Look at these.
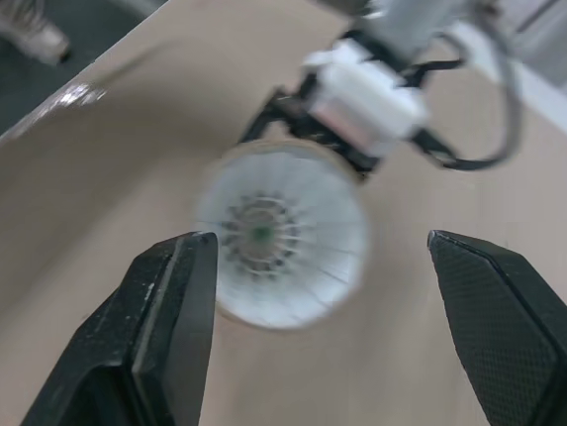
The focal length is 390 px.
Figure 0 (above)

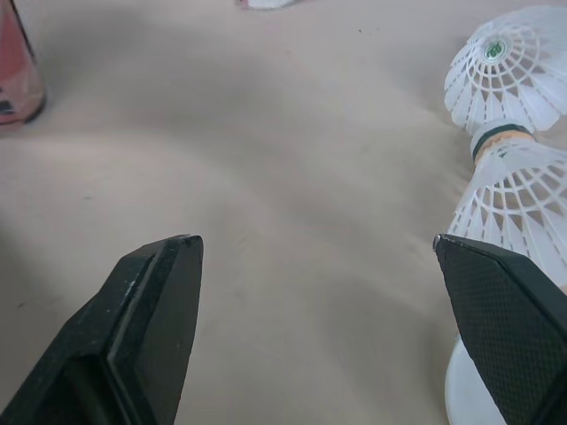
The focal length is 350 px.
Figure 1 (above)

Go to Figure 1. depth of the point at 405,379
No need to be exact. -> The camera depth at the point at 405,379 is 0.12 meters.
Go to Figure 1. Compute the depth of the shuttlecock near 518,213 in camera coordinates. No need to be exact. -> The estimated depth of the shuttlecock near 518,213 from the camera is 0.16 meters.
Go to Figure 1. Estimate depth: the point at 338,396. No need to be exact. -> The camera is separated from the point at 338,396 by 0.12 meters.
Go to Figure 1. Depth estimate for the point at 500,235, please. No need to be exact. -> The image puts the point at 500,235 at a depth of 0.15 meters.
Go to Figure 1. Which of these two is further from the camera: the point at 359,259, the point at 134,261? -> Of the two, the point at 359,259 and the point at 134,261, the farther is the point at 359,259.
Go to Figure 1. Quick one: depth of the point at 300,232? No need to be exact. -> The camera is separated from the point at 300,232 by 0.16 meters.
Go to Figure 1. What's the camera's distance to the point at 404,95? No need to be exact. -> The point at 404,95 has a depth from the camera of 0.21 meters.
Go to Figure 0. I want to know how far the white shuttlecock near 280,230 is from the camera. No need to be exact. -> The distance from the camera to the white shuttlecock near 280,230 comes out to 0.16 meters.
